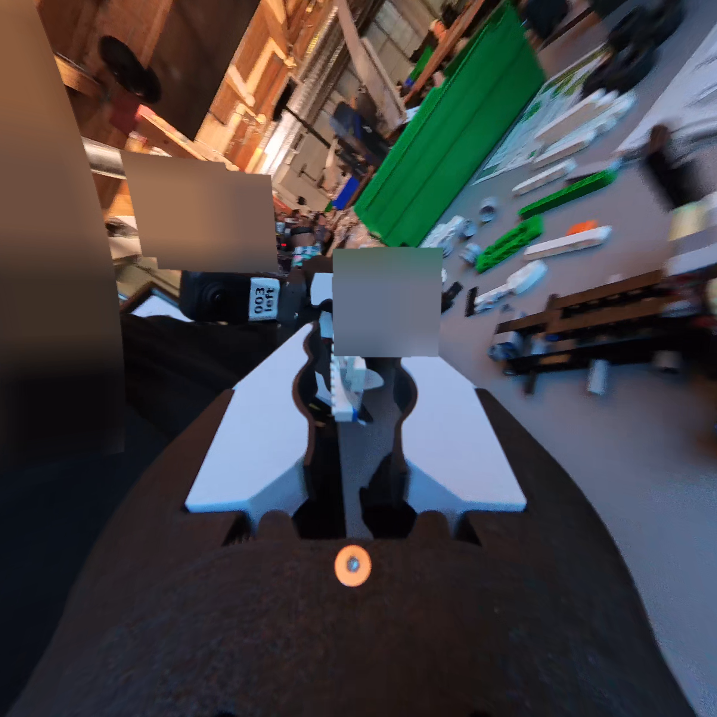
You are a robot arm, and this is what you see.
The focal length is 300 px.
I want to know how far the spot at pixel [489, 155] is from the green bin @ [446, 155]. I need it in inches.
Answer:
Around 2.5 in.
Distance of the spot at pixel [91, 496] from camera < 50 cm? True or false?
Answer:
true
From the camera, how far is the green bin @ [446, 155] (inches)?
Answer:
16.4 in, roughly.
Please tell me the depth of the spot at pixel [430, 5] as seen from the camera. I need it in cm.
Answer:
452.3 cm, roughly.
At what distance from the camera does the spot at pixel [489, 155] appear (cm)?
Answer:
42.1 cm or so.
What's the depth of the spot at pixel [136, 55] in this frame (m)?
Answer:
I'd estimate 2.883 m.
